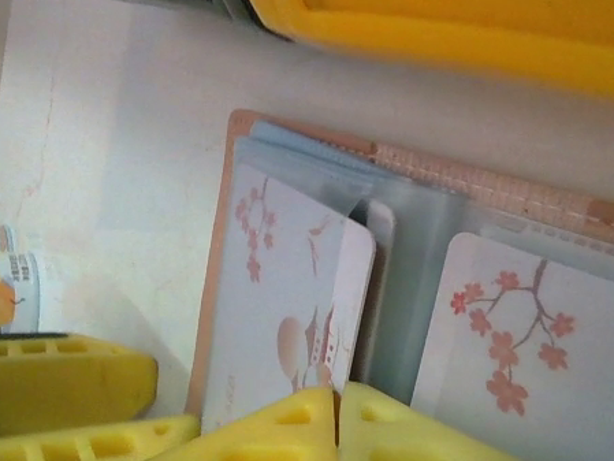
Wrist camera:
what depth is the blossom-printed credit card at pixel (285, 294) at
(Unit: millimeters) 130 mm
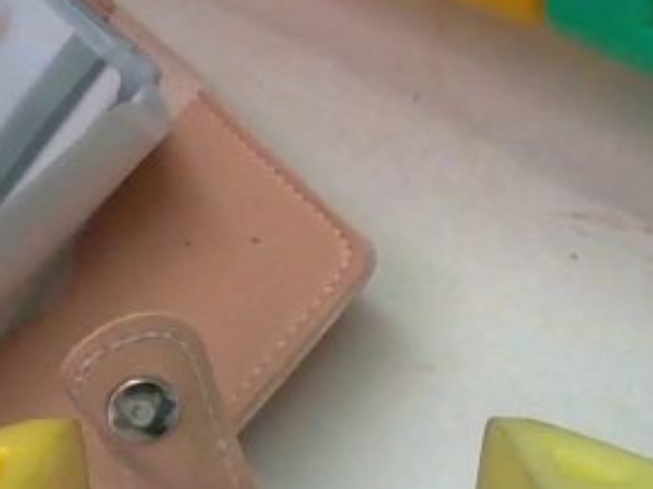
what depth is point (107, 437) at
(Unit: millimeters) 132 mm
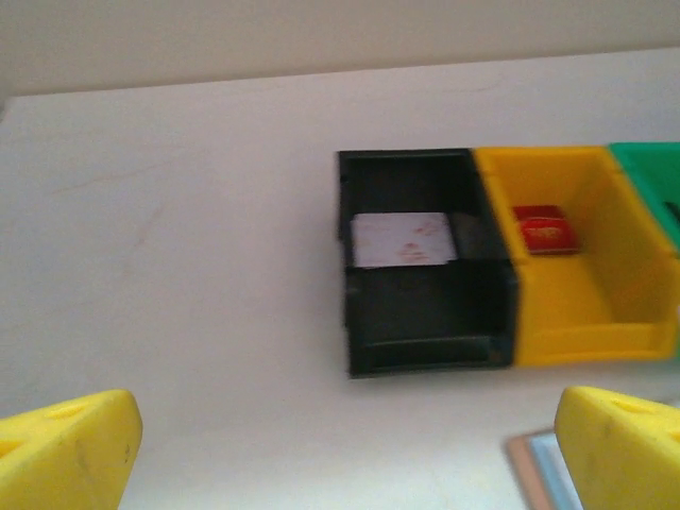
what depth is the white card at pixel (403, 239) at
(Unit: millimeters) 390 mm
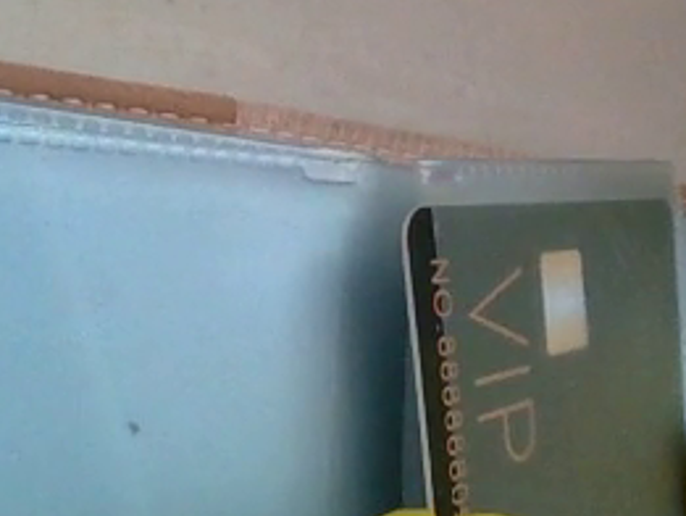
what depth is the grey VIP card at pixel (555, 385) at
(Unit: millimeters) 112 mm
